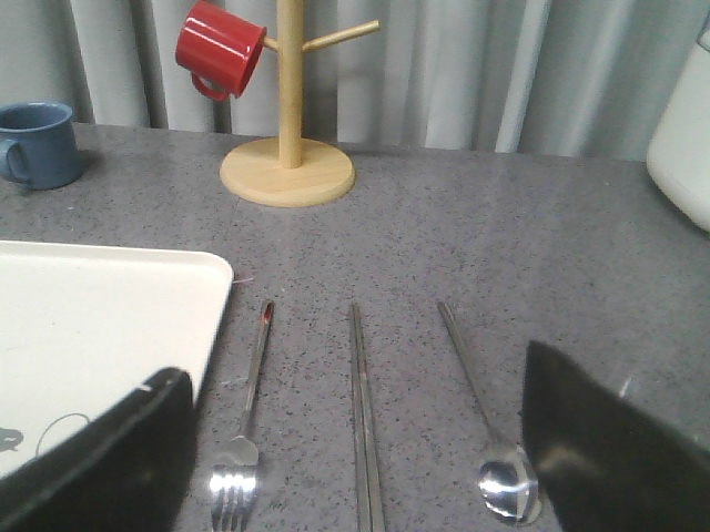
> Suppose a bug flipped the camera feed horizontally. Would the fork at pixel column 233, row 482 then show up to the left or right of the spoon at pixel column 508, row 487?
right
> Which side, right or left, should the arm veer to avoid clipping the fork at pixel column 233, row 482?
right
